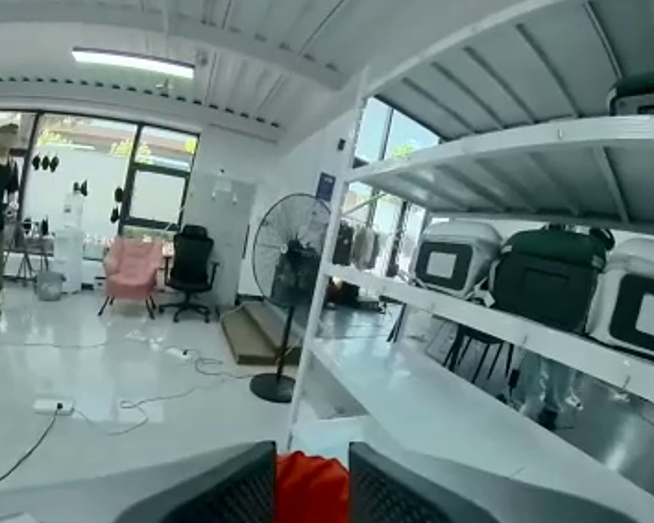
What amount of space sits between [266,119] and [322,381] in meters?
3.634

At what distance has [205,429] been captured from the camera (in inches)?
51.40

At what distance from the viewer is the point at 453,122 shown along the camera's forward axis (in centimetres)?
127.2

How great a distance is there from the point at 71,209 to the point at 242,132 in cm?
258.5

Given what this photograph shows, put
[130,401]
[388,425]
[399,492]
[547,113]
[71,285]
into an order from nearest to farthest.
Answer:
[399,492] → [388,425] → [547,113] → [130,401] → [71,285]

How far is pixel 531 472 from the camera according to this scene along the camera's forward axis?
20.28 inches

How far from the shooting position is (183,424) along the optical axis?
51.06 inches

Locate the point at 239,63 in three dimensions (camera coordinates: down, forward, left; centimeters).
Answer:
(-208.8, 257.2, 88.1)

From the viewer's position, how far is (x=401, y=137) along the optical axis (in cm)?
541.6

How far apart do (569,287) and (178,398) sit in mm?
2014

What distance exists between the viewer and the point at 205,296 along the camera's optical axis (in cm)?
366.2

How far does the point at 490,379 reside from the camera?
7.067ft

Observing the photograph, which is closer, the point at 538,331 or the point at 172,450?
the point at 538,331

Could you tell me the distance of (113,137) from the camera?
10.849 ft

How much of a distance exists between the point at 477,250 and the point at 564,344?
415mm

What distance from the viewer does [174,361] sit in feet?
6.523

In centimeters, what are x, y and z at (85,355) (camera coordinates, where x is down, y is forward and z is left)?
(66.3, 163.2, 187.3)

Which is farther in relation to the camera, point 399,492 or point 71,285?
point 71,285

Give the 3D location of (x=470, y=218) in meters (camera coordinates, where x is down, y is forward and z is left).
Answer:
(-0.222, 1.288, -0.698)

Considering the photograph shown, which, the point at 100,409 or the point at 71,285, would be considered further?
the point at 71,285

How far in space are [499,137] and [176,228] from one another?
4.216 meters

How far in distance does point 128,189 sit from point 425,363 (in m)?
4.376

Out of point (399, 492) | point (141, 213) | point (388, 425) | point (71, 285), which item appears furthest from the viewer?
point (141, 213)
